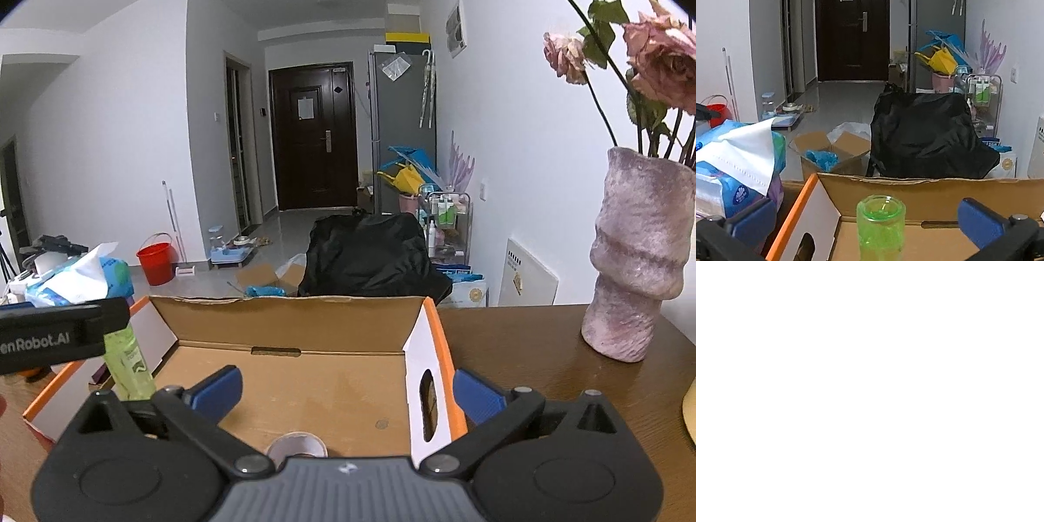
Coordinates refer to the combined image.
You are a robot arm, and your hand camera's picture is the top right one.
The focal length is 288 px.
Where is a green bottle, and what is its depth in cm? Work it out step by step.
Location: (880, 236)
Endpoints: (857, 237), (904, 237)
Span in the image = 904 - 857 = 47 px
True span ≈ 3.1 cm
Distance from the camera = focal length · true span / span in the image = 288 · 3.1 / 47 = 19.0 cm
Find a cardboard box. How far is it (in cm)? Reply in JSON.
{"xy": [940, 185], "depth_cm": 32.2}
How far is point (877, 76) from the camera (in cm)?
449.6
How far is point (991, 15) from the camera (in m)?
1.847
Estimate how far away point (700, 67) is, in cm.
233.2
